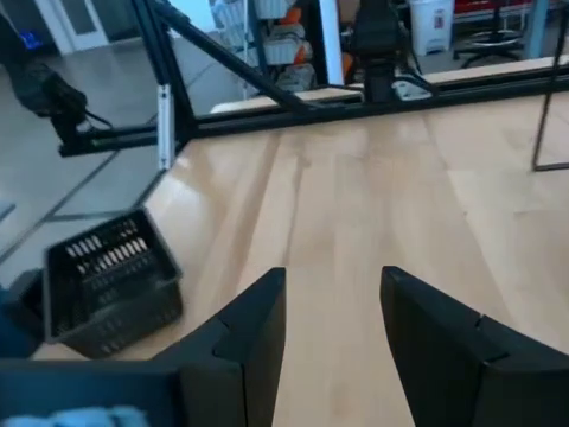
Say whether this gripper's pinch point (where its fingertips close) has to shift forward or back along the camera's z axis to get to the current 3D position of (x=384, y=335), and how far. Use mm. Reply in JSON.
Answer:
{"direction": "forward", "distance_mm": 192}

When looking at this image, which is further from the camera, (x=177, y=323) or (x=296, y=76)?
(x=296, y=76)

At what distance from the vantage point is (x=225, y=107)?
80.4cm

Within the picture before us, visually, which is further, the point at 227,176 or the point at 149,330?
the point at 227,176

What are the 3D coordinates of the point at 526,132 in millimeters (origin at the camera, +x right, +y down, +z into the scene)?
(329, -110, 505)

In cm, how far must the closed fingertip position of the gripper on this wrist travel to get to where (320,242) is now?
29.8

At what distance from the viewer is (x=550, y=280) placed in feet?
1.02

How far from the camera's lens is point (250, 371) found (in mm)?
60

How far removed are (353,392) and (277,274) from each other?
211 mm

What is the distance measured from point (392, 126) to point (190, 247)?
0.36 m

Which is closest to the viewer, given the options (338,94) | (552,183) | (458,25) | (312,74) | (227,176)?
(552,183)

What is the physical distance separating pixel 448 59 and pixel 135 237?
3.31 m

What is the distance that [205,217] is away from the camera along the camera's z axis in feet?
1.60

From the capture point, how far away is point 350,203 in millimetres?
454

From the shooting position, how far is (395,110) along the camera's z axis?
0.63 meters

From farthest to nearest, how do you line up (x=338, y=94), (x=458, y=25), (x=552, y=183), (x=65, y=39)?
(x=65, y=39) > (x=458, y=25) > (x=338, y=94) > (x=552, y=183)

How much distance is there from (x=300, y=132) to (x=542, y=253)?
410 mm

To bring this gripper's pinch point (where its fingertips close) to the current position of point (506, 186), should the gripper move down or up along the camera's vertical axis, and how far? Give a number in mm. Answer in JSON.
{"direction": "up", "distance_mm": 49}

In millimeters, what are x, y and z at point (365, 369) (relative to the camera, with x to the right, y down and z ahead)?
(60, 115, 280)

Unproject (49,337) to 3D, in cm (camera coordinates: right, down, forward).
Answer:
(-17.7, 9.4, 29.0)

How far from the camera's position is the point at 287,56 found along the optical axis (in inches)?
93.16

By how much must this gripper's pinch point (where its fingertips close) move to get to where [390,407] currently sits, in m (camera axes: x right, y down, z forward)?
(0.058, 0.112, 0.146)

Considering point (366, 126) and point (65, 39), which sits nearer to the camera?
point (366, 126)

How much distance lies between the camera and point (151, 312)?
1.083 feet

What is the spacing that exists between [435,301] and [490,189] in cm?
40.0

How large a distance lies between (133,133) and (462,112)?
1.920ft

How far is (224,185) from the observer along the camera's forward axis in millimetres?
547
